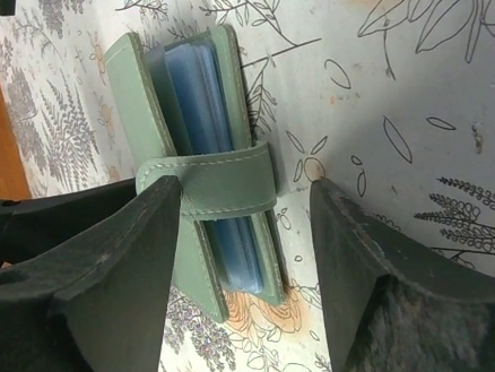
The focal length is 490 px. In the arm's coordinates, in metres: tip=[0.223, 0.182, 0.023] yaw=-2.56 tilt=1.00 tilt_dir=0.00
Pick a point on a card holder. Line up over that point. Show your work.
Card holder: at (227, 182)
Spot straight below the gripper: (268, 179)
Gap right in the image ≈ -0.008 m
Gap up in the image ≈ -0.002 m
Image right, in the arm's axes = (cos(yaw), sin(yaw)) = (cos(-2.56), sin(-2.56)) = (-0.836, -0.549)
Image up, in the arm's axes = (-sin(yaw), cos(yaw)) = (0.549, -0.836)
Move = gap right × image right + gap up × image up = -0.008 × (-0.836, -0.549) + (-0.002) × (0.549, -0.836) = (0.006, 0.006) m
Goal = tip + move = (0.223, 0.182) + (0.006, 0.006) = (0.229, 0.188) m
Length of the move = √(0.006² + 0.006²) = 0.008 m
Already lined up (within 0.02 m)? 0.008 < 0.02, so yes
